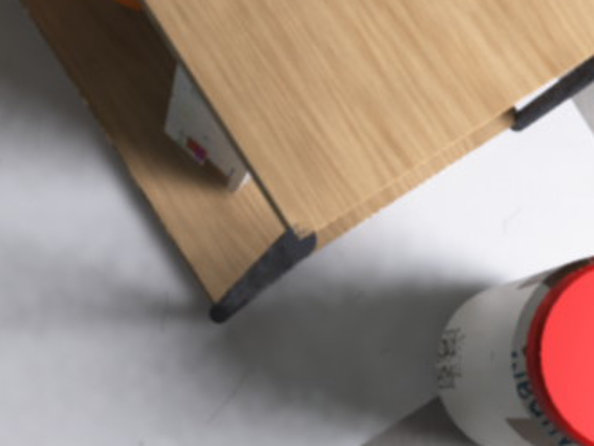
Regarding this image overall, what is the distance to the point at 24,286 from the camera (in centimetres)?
65.2

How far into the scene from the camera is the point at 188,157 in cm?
65.7

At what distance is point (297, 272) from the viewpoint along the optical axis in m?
0.67

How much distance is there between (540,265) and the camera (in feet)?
2.23

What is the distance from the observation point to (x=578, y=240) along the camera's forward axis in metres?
0.68

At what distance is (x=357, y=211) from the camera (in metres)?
0.66

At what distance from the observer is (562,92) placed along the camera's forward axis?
60.8 centimetres

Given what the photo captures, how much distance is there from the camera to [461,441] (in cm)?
66.7
